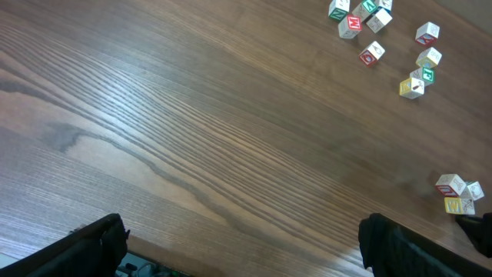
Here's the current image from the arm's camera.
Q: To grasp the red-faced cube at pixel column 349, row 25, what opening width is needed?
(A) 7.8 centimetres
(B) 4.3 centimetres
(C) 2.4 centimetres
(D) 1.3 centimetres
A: (B) 4.3 centimetres
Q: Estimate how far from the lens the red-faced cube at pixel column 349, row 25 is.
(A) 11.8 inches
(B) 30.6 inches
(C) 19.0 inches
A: (C) 19.0 inches
